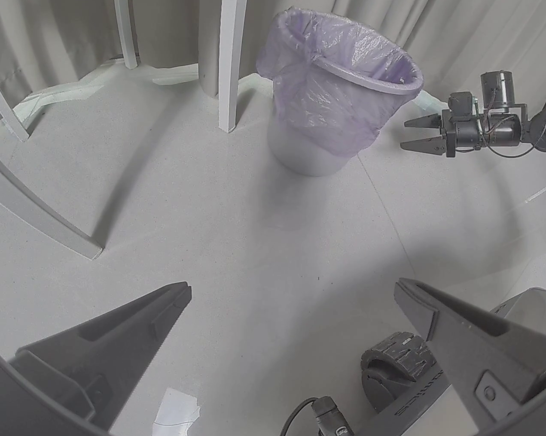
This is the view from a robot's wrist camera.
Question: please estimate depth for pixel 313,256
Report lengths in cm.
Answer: 36.3 cm

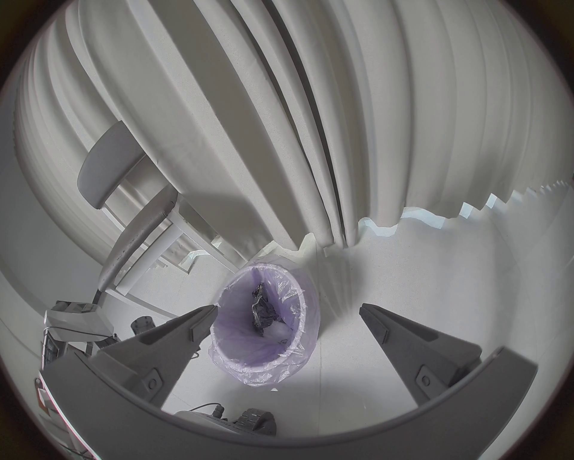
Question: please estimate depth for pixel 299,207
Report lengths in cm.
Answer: 54.6 cm

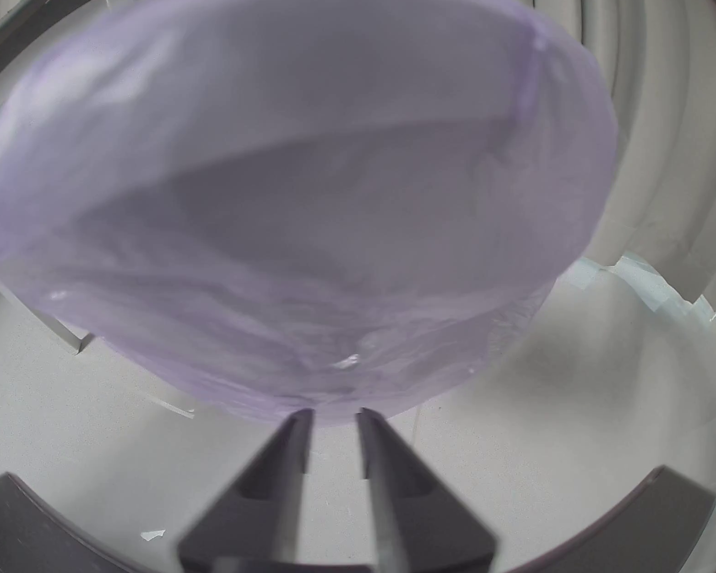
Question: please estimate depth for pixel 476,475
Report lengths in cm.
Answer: 16.3 cm

